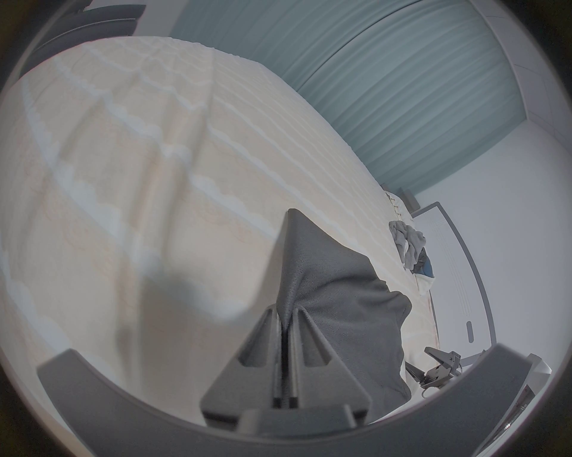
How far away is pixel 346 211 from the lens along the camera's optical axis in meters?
0.295

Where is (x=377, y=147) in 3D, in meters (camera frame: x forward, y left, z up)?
(1.256, -0.900, 0.790)

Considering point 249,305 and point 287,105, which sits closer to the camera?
point 249,305

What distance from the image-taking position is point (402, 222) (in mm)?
642

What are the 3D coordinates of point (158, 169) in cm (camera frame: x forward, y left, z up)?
(8.7, 9.0, 4.2)

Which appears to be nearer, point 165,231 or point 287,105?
point 165,231

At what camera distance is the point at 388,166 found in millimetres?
1362

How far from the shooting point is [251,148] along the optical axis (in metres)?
0.180

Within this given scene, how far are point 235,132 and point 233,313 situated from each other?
0.198 meters

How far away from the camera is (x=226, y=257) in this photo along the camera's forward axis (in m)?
0.104

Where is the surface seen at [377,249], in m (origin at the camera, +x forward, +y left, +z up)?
(0.337, -0.221, -0.050)

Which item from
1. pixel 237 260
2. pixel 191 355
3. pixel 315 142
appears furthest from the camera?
pixel 315 142

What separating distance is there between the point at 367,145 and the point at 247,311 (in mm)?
1668

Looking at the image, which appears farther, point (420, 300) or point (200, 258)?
point (420, 300)

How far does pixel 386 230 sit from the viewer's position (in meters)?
0.524

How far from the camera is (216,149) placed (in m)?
0.140

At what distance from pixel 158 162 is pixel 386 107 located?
1.658m

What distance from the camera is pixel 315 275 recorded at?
0.134 metres

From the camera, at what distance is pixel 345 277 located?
0.166m

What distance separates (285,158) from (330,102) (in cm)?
135.6

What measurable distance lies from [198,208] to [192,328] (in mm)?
80

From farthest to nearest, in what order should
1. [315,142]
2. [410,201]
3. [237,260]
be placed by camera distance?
[410,201], [315,142], [237,260]

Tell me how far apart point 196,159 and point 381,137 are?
165.3cm
